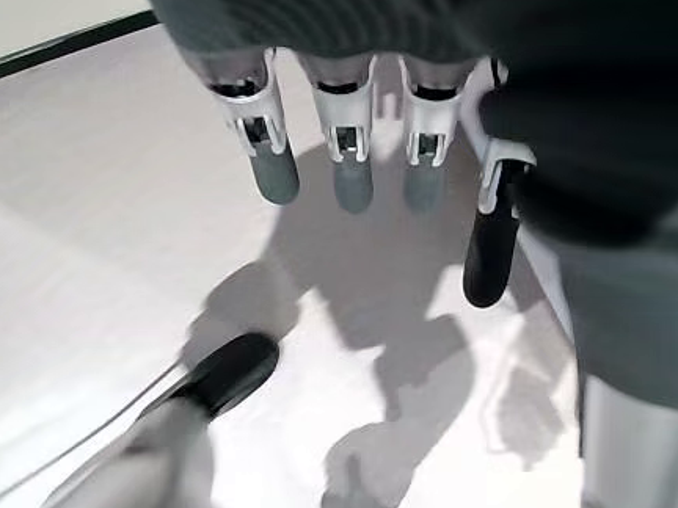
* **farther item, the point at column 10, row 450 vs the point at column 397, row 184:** the point at column 397, row 184
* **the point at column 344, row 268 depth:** 70.1cm
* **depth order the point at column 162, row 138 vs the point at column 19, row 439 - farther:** the point at column 162, row 138
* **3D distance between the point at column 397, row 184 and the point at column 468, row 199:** 11.5cm
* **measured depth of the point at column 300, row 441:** 64.9cm
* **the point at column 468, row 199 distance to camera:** 74.6cm
